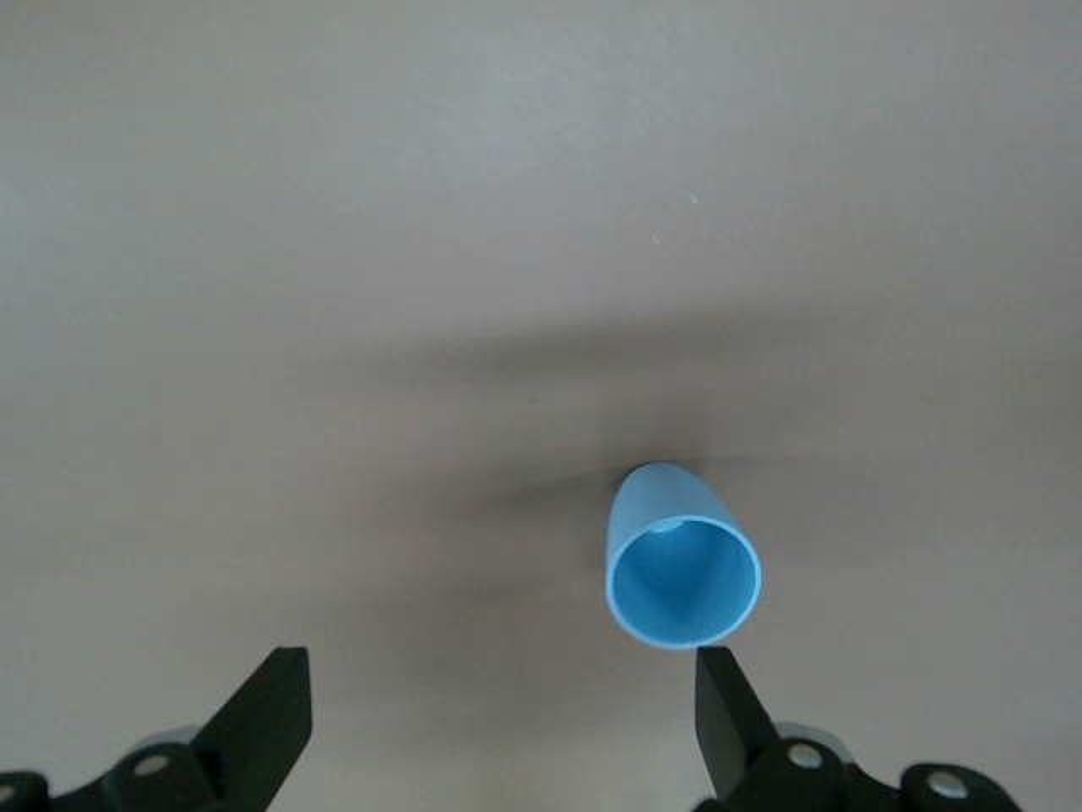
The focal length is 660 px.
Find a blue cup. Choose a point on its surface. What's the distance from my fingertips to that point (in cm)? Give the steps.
Where the fingertips would meet: pixel (505, 661), depth ≈ 16.4 cm
Blue cup: pixel (682, 565), depth ≈ 40.8 cm
Ahead = object depth - fingertip depth = 40.8 - 16.4 = 24.4 cm
Right of the fingertips ≈ 9.5 cm
Down from the fingertips ≈ 3.3 cm
Straight-line distance = √(ahead² + right² + down²) = √(24.4² + 9.5² + 3.3²) = 26.4 cm
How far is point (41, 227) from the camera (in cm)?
38.5
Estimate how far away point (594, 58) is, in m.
0.350
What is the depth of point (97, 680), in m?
0.489
